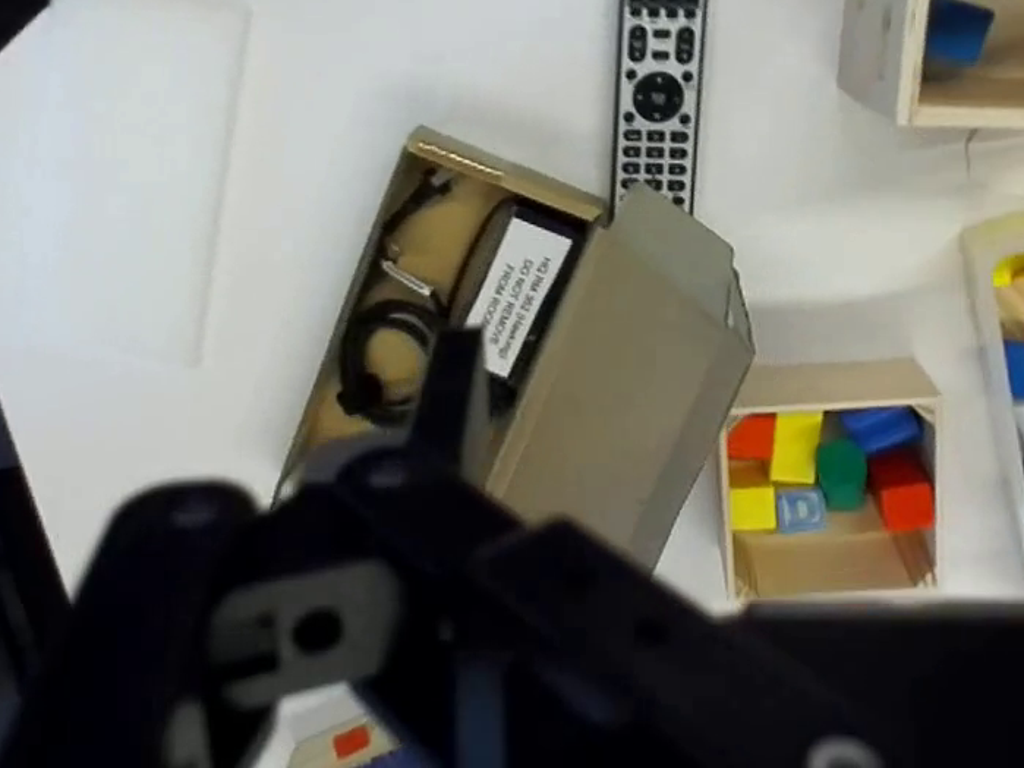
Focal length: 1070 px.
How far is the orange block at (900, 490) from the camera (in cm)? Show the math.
True span ≈ 4.7 cm
Opposite edges: (888, 452), (914, 530)
Span in the image = sqrt((914 - 888)^2 + (530 - 452)^2) = 82 px
Distance from the camera = focal length * true span / span in the image = 1070 * 4.7 / 82 = 61.3 cm
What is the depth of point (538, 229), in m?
0.625
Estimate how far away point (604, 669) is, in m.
0.081
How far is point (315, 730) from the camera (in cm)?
74.7
